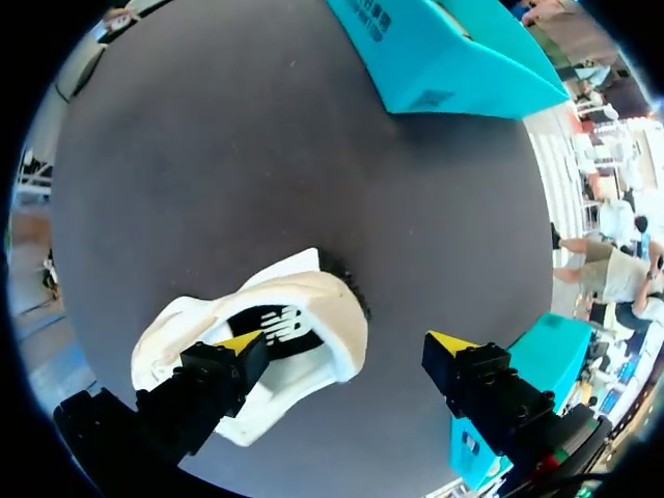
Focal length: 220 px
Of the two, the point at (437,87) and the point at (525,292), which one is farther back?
The more distant is the point at (525,292).
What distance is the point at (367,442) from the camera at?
255 mm.
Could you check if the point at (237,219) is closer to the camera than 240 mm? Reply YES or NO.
YES
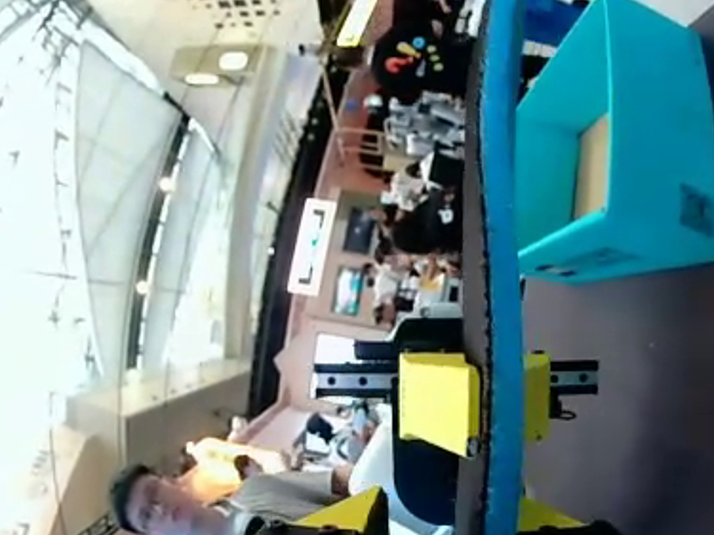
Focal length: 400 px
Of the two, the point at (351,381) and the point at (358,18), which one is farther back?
The more distant is the point at (358,18).
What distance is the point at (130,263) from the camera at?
5167 mm.
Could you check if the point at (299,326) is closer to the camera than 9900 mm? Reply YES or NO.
YES
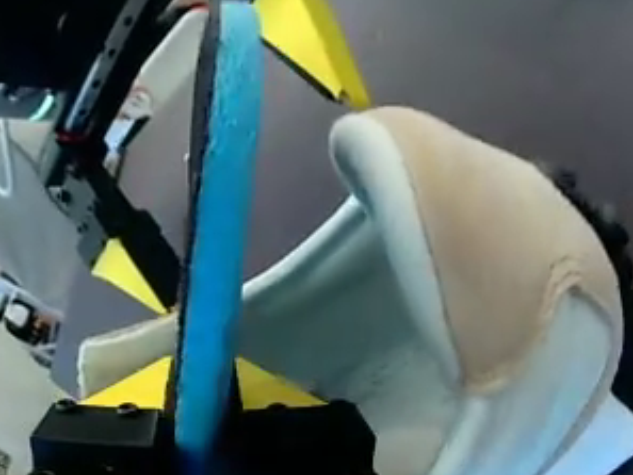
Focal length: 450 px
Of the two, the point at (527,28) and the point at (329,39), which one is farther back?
The more distant is the point at (527,28).
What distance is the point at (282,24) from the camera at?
108 mm.
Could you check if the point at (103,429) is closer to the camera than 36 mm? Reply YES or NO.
NO
